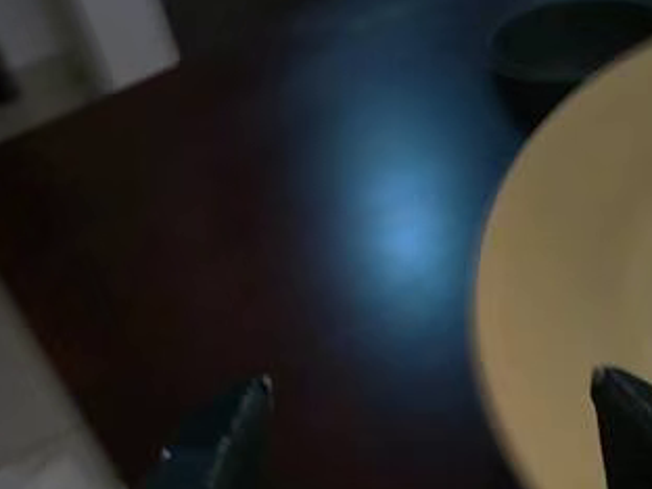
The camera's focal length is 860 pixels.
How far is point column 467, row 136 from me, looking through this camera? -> 17.9 inches
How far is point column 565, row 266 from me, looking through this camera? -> 9.5 inches
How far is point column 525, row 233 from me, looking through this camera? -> 9.5 inches
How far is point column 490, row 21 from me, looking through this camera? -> 21.6 inches
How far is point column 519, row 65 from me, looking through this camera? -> 17.5 inches
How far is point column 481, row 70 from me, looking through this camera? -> 19.9 inches
